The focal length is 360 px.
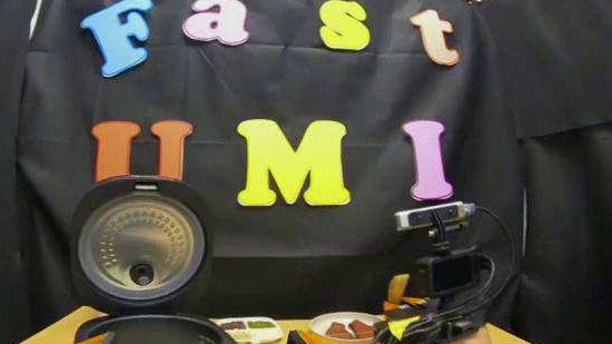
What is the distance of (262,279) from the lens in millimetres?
971

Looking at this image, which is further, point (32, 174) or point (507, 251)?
point (507, 251)

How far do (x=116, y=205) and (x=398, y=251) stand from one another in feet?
2.830

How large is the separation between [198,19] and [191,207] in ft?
2.800

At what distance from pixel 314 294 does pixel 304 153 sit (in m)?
0.478

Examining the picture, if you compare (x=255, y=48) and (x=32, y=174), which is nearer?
(x=32, y=174)

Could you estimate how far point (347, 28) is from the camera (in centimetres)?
114.2

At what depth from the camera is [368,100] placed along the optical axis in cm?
111.6

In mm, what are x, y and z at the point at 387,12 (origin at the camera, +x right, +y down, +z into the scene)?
(345, -668, 1199)

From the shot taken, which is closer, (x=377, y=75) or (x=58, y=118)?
(x=58, y=118)

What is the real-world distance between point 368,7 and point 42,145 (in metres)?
1.246

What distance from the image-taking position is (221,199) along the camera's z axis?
981 millimetres

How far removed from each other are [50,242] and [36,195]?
171 mm

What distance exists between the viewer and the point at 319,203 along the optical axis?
104.1 cm

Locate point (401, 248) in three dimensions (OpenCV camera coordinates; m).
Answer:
(0.308, 0.263, 1.065)

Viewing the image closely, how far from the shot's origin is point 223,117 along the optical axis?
3.339 feet

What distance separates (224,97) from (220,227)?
0.440 metres

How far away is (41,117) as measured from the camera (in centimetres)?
85.9

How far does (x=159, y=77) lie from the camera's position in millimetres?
992

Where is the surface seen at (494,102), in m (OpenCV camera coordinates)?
(0.701, -0.278, 1.136)

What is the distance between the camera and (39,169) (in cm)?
83.7
